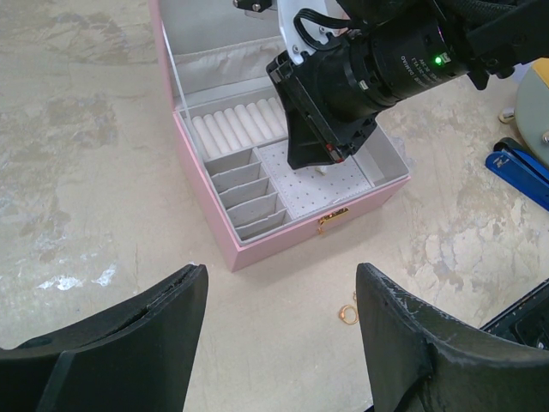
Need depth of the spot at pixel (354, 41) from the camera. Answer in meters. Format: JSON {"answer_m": 0.254}
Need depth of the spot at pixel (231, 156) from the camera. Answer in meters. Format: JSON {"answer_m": 0.400}
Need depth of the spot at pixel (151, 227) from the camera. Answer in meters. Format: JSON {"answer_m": 0.428}
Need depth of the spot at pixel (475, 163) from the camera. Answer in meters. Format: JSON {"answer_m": 0.571}
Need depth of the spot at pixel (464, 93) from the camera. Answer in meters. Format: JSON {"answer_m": 0.637}
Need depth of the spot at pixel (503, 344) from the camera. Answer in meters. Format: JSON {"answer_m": 0.066}
